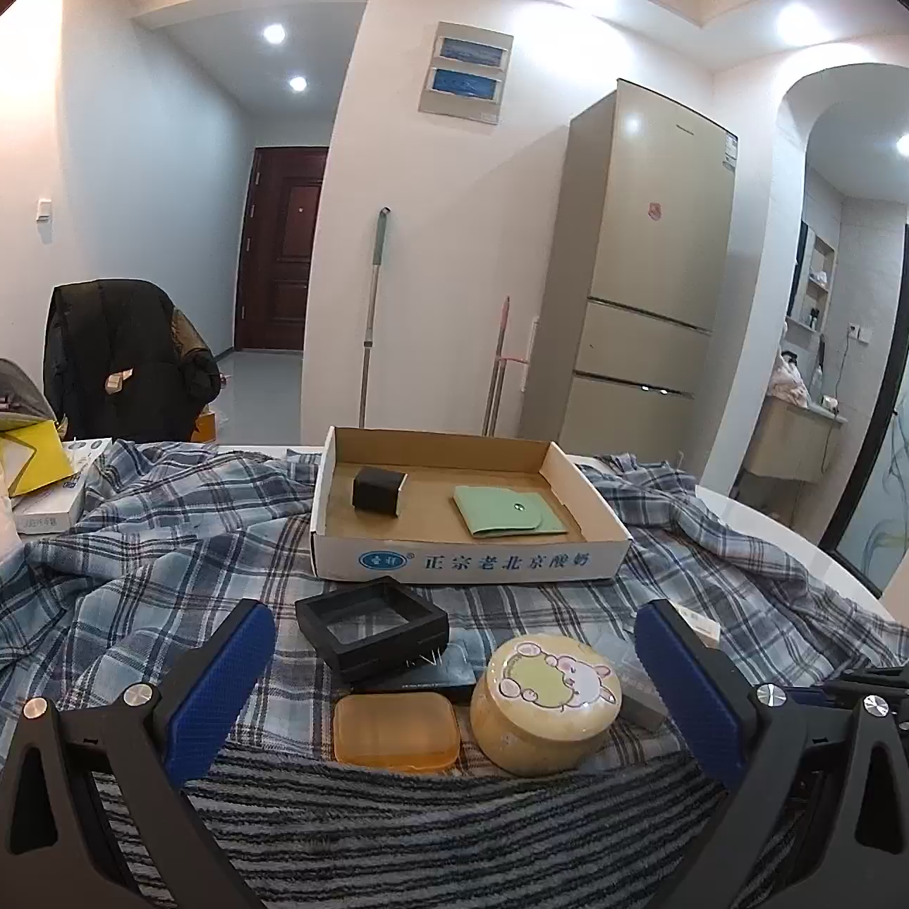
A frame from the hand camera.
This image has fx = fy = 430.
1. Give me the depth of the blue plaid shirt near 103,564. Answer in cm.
21.1 cm
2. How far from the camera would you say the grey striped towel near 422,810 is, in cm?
14.3 cm
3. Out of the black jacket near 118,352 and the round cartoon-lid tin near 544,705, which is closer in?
The round cartoon-lid tin
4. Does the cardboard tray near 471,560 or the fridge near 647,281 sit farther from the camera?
The fridge
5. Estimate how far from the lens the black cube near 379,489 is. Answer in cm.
35.7 cm
